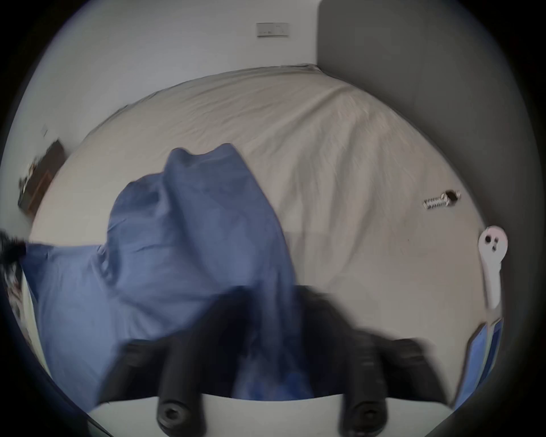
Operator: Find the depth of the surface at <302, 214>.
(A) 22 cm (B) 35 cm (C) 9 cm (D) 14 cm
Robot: (D)
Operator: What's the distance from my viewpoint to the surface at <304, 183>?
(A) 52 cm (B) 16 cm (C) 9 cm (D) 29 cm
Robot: (B)
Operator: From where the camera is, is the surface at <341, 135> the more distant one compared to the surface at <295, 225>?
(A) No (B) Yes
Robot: (B)
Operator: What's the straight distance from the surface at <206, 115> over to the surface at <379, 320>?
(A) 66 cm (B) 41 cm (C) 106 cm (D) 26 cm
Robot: (B)
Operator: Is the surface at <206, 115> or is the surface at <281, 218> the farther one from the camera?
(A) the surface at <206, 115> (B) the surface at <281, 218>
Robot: (A)
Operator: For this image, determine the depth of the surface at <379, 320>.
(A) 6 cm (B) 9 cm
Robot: (B)
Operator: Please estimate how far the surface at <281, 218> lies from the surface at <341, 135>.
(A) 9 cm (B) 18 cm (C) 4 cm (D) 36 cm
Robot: (B)
